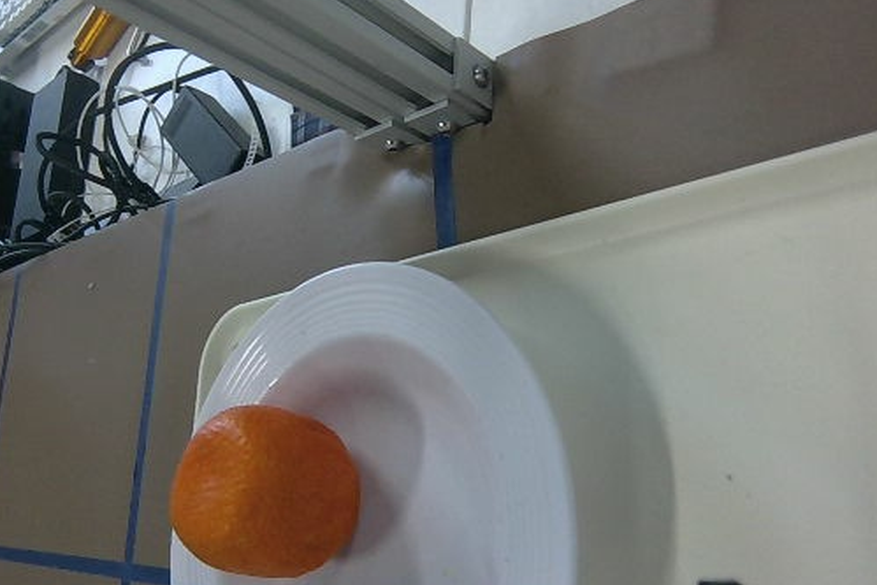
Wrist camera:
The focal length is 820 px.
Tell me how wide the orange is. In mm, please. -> ~77mm
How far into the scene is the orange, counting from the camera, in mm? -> ~314mm
